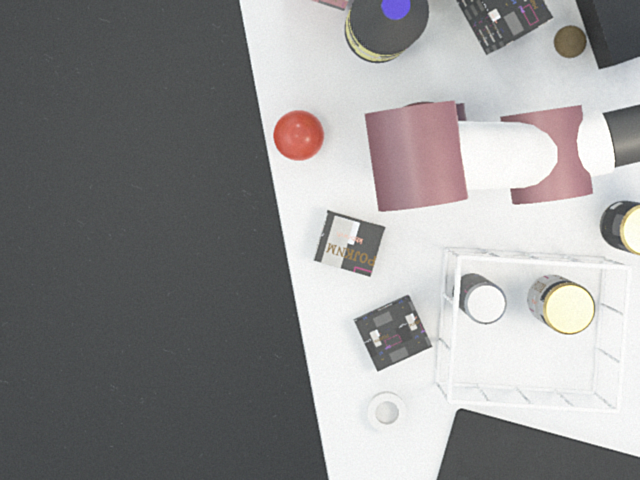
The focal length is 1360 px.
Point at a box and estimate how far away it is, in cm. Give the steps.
Location: (349, 243)
Edges: (320, 235), (377, 251)
Size in pixels = sqrt((377 - 320)^2 + (251 - 235)^2) = 59 px
True size: about 7.7 cm
Distance = focal length * true size / size in pixels = 1360 * 7.7 / 59 = 177.5 cm
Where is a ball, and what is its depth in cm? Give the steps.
Location: (298, 135)
Edges: (273, 135), (323, 135)
Size in pixels = 323 - 273 = 50 px
True size: about 6.4 cm
Distance = focal length * true size / size in pixels = 1360 * 6.4 / 50 = 174.1 cm
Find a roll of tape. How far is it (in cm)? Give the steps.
Location: (394, 422)
Edges: (387, 391), (387, 431)
Size in pixels = 431 - 391 = 40 px
True size: about 5.3 cm
Distance = focal length * true size / size in pixels = 1360 * 5.3 / 40 = 180.2 cm
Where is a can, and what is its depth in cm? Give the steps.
Location: (561, 304)
Edges: (549, 327), (572, 281)
Size in pixels = sqrt((572 - 549)^2 + (327 - 281)^2) = 51 px
True size: about 6.3 cm
Distance = focal length * true size / size in pixels = 1360 * 6.3 / 51 = 168.0 cm
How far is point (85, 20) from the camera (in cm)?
262.2
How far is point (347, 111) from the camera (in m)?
1.80
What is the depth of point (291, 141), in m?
1.73
